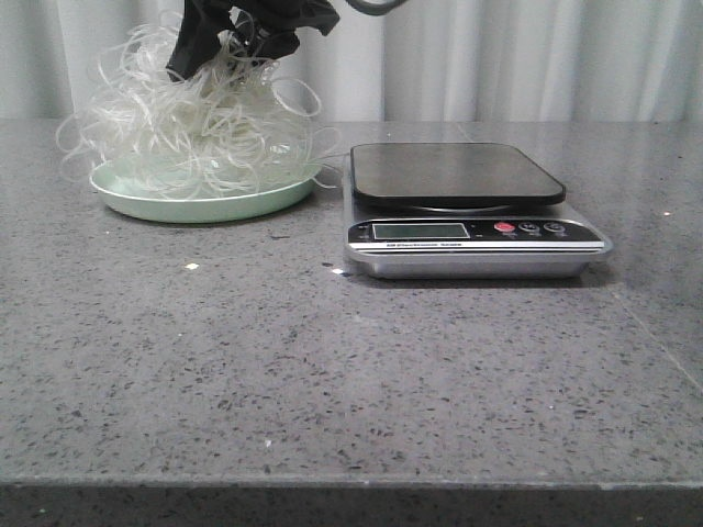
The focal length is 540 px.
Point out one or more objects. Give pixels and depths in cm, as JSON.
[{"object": "black silver kitchen scale", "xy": [446, 209], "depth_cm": 34.0}]
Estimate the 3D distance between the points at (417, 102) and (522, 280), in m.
0.584
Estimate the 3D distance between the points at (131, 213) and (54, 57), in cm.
59.8
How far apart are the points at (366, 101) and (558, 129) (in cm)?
27.5
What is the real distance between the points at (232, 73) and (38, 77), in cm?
57.3
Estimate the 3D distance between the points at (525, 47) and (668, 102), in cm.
21.1
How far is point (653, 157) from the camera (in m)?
0.779
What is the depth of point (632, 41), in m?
0.781
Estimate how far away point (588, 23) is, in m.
0.773
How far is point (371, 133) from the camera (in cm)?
76.6
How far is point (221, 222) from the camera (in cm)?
37.8
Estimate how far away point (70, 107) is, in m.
0.848
